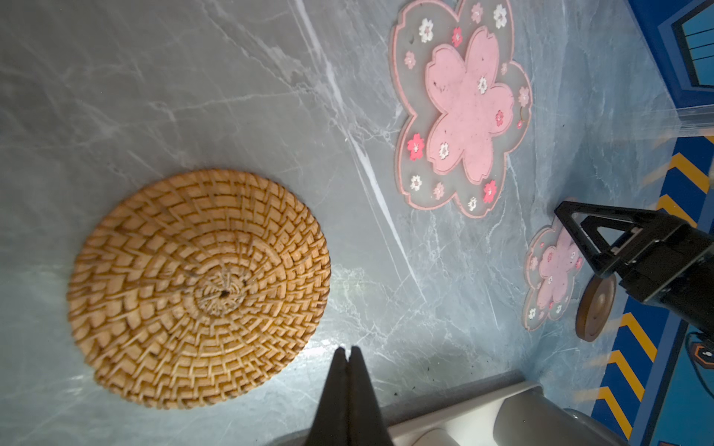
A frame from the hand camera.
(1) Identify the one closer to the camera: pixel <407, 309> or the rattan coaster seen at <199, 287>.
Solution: rattan coaster seen at <199, 287>
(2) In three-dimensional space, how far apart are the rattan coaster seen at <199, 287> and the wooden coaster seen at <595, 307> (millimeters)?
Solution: 535
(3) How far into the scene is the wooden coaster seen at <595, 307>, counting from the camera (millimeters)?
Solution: 386
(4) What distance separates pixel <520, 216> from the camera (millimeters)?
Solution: 246
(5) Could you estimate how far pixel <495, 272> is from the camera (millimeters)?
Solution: 241
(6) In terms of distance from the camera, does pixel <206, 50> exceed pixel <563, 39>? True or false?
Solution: False
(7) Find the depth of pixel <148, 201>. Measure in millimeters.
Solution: 97
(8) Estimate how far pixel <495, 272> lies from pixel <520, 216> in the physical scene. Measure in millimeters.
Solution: 57
